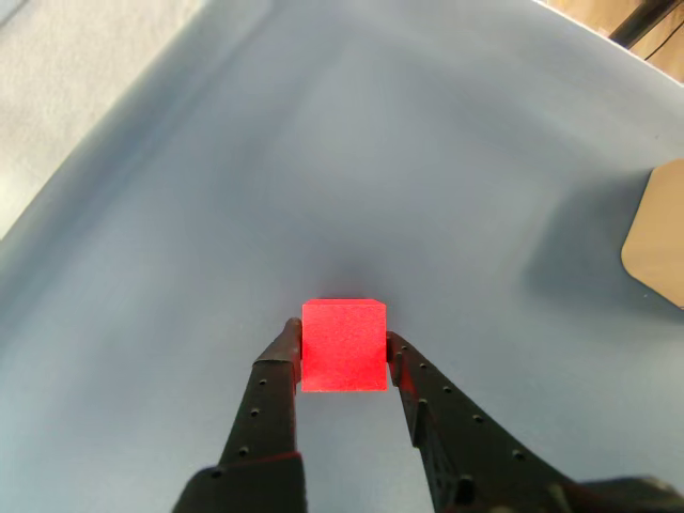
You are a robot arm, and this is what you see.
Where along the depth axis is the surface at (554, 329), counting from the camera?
6.5 in

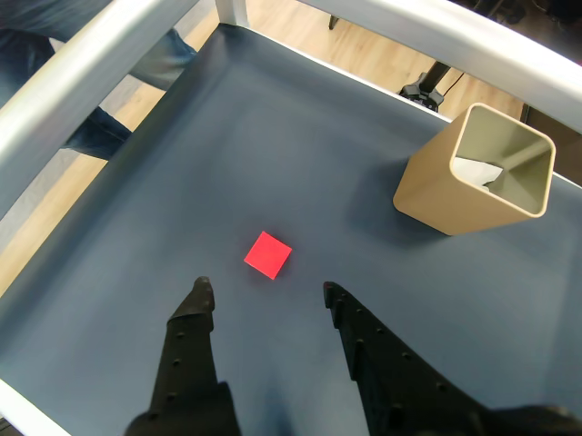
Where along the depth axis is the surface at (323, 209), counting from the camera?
9.7 in

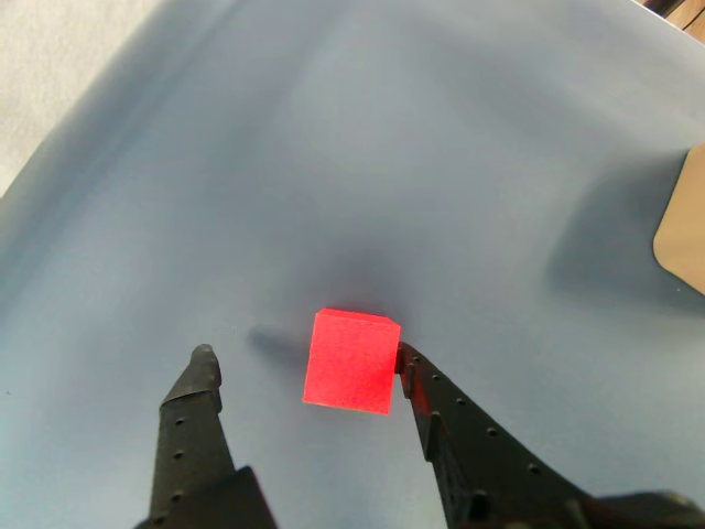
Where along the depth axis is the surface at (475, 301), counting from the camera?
6.2 in

